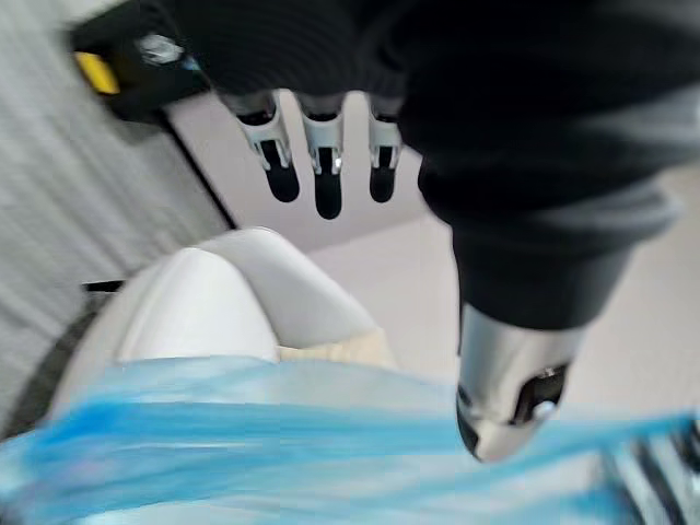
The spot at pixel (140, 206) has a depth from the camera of 107.1 cm.
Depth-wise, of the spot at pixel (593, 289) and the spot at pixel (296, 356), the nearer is the spot at pixel (593, 289).
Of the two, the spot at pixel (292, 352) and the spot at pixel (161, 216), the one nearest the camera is the spot at pixel (292, 352).
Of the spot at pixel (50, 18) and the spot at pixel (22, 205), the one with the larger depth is the spot at pixel (50, 18).
